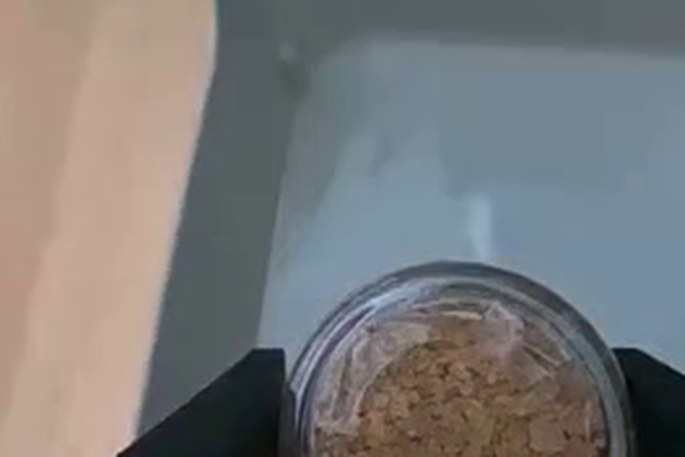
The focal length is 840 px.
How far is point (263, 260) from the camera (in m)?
0.206
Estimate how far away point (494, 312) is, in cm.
8.4
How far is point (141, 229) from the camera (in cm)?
21.8
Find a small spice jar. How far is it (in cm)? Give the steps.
Location: (455, 432)
Edge pixels: (281, 445), (631, 445)
Apparent size = 631 - 281 = 350 px
Real size ≈ 3.5 cm
Distance from the camera = focal length × real size / apparent size = 840 × 3.5 / 350 = 8.4 cm
